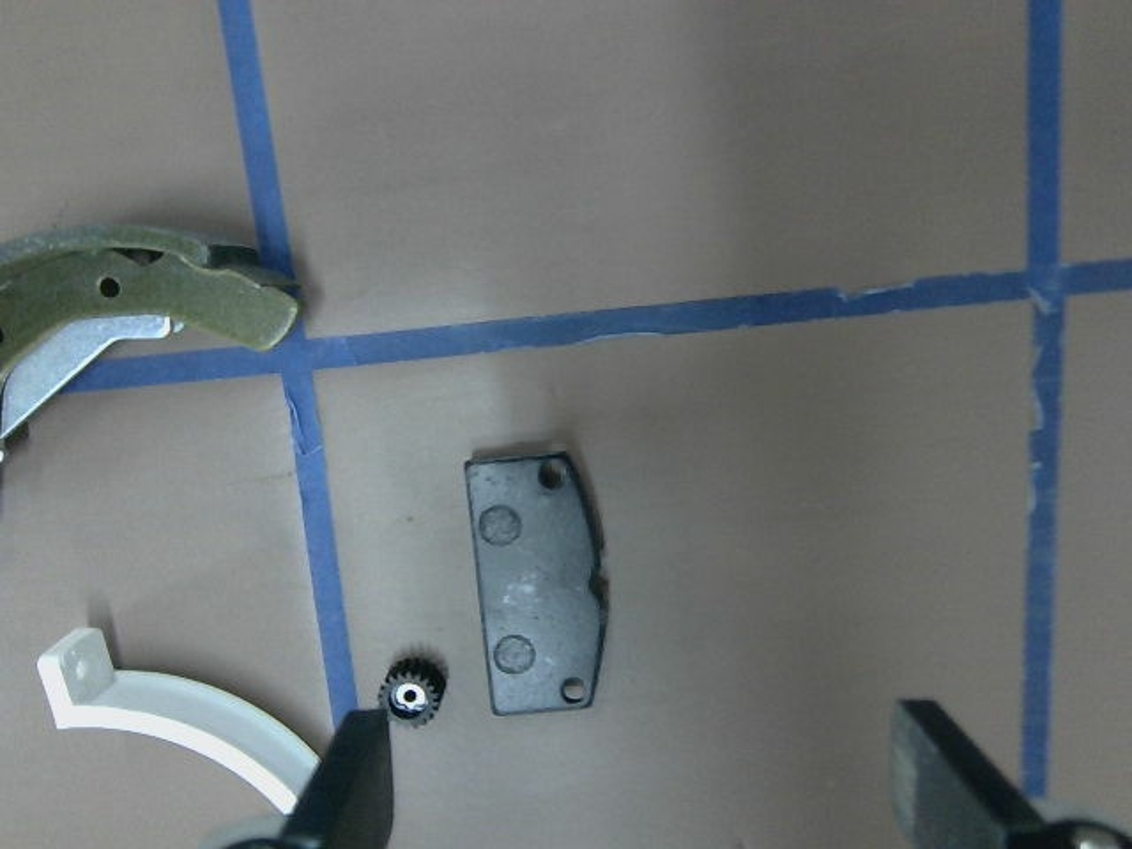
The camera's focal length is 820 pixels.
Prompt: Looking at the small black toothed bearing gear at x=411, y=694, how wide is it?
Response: 0.8 in

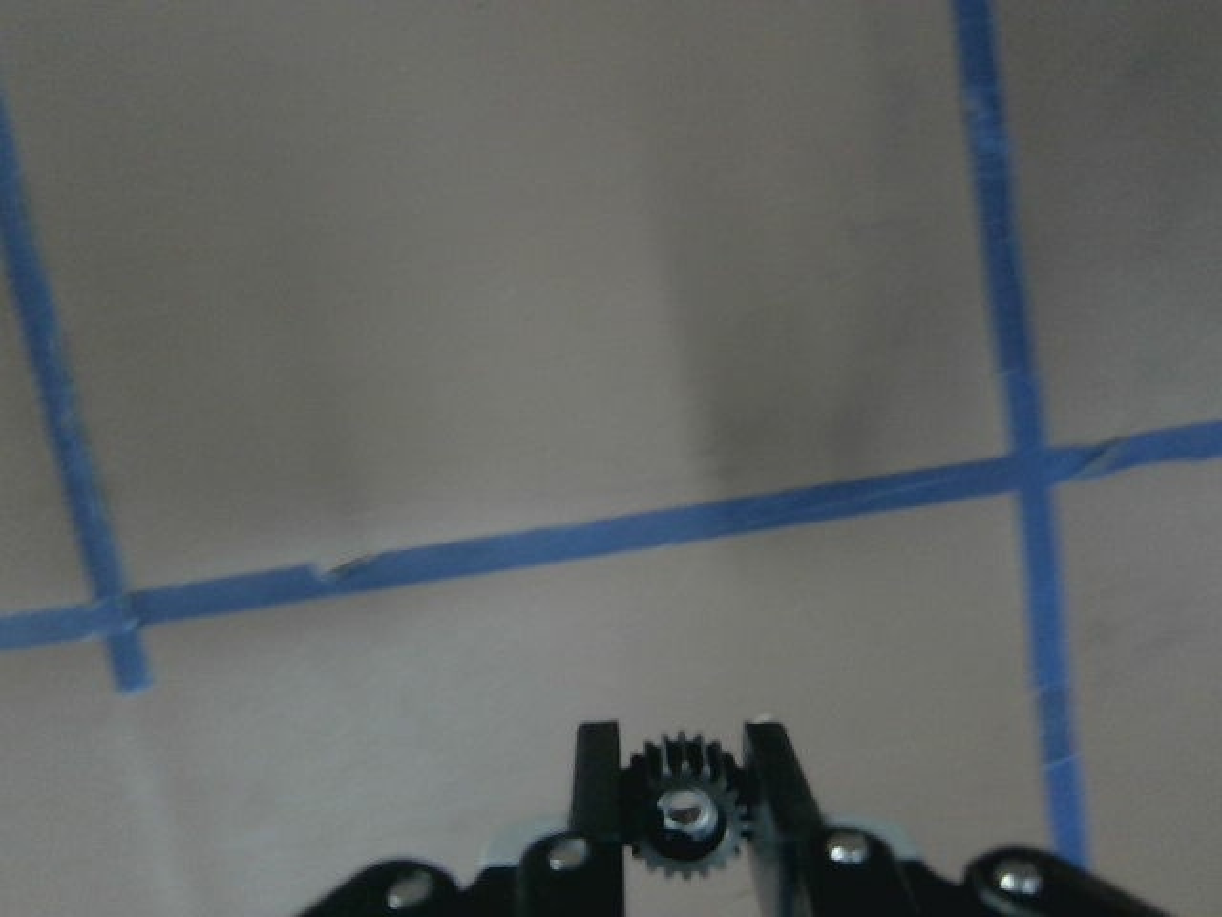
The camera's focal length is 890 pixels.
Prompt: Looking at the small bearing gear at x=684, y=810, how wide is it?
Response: 0.7 in

